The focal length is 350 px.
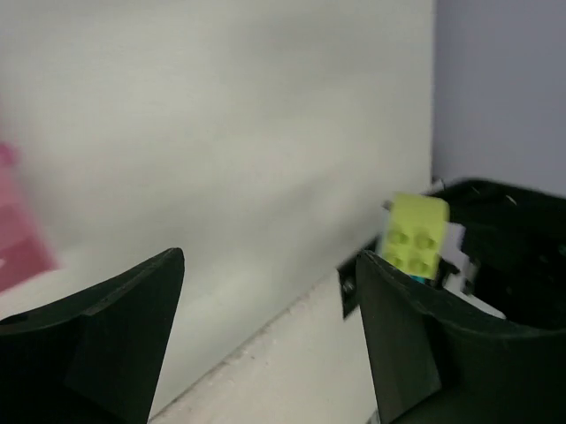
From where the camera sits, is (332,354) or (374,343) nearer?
(374,343)

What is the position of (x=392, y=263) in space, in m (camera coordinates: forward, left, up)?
(0.227, -0.074, -0.030)

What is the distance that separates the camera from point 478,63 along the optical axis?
0.656 meters

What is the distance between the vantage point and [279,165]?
16.99 inches

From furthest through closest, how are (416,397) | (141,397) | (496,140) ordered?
(496,140)
(141,397)
(416,397)

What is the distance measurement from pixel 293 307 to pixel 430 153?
0.426m

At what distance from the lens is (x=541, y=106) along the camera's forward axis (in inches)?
24.16

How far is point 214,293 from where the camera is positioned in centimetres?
41.3

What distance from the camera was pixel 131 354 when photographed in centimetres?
9.9

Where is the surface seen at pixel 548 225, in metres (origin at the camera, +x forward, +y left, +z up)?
(0.217, -0.171, -0.005)

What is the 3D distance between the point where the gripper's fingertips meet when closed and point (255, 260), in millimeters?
298

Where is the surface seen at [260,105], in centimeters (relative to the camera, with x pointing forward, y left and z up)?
(38.9, 2.1, 12.6)

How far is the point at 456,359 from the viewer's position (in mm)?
63

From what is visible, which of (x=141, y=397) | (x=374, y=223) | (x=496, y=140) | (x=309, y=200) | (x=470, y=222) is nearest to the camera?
(x=141, y=397)

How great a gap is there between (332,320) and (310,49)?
1.416 feet

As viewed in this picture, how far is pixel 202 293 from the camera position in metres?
0.402

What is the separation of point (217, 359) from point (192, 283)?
4.84 inches

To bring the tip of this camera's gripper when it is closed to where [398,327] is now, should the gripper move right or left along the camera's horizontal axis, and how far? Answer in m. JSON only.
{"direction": "right", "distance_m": 0.038}

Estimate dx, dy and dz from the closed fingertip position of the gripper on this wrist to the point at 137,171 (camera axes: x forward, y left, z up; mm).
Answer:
(167, 125, 59)

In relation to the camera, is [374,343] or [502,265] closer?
[374,343]

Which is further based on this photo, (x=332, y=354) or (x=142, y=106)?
(x=332, y=354)

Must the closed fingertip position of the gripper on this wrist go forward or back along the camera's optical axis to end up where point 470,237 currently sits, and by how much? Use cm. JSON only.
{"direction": "forward", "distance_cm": 11.5}

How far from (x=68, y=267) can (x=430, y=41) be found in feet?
2.091

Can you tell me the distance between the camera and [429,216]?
0.221m

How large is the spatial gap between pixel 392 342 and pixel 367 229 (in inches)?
20.50

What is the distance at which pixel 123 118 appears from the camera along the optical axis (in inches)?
11.69

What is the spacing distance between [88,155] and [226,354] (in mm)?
300
